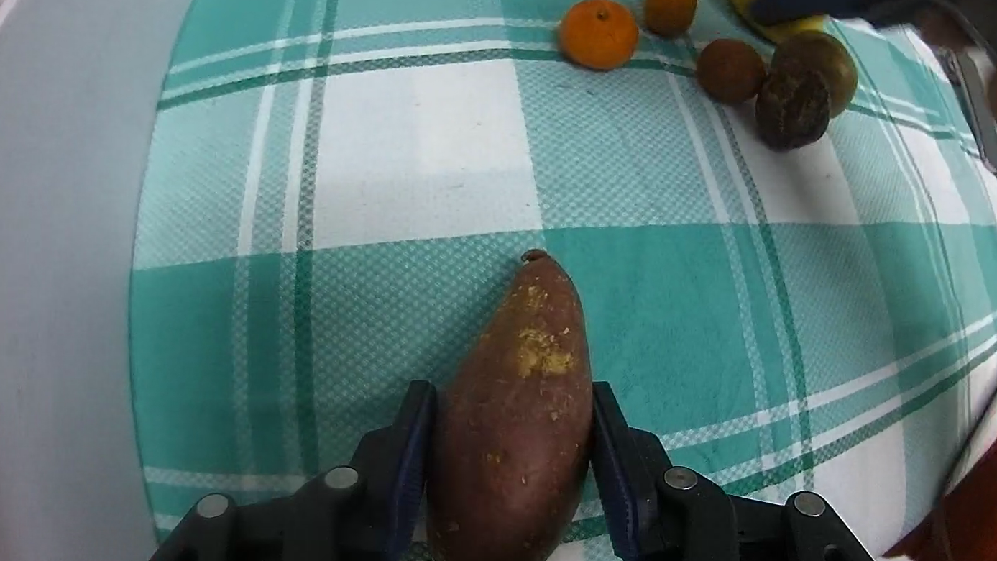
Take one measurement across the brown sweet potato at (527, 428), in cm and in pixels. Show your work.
True size ≈ 3.6 cm
Opposite edges: (438, 414), (592, 439)
Size in the image = √((592 − 438)² + (439 − 414)²) = 156 px
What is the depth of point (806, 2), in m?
0.137
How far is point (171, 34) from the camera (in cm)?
14.6
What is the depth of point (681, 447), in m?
0.128
